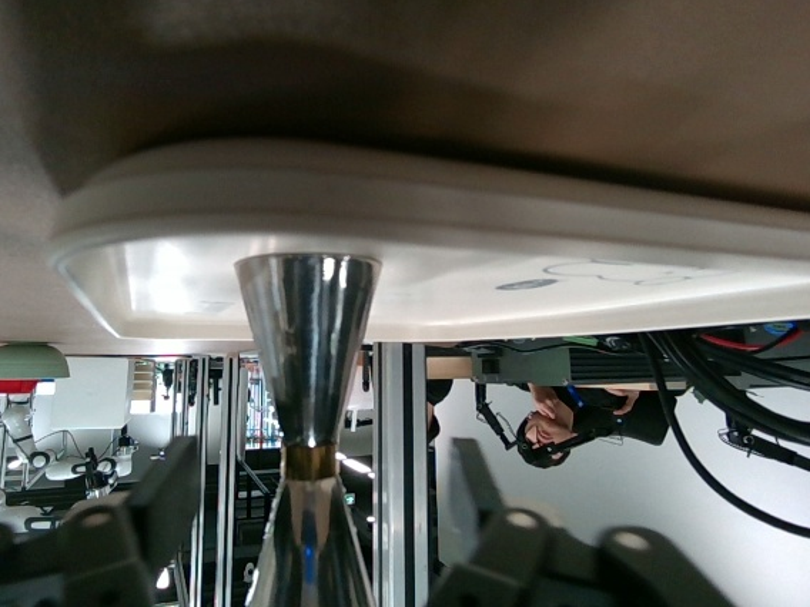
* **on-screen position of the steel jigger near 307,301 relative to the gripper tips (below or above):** above
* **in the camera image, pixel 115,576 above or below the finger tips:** below
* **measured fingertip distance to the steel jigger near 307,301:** 7 cm
